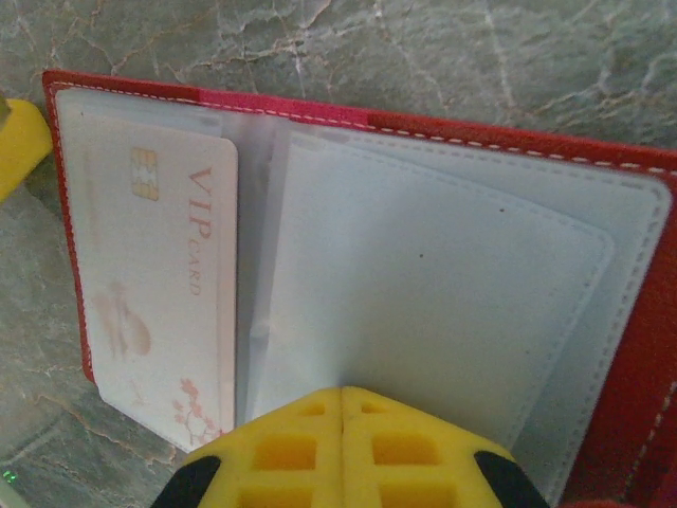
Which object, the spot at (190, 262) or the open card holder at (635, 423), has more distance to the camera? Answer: spot at (190, 262)
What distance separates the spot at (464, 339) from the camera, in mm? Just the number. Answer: 75
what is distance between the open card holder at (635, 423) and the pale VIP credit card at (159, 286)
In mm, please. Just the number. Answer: 108
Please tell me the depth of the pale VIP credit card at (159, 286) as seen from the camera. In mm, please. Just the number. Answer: 111
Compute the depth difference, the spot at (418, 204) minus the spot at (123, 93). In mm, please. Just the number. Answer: -35
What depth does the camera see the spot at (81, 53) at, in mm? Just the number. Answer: 113
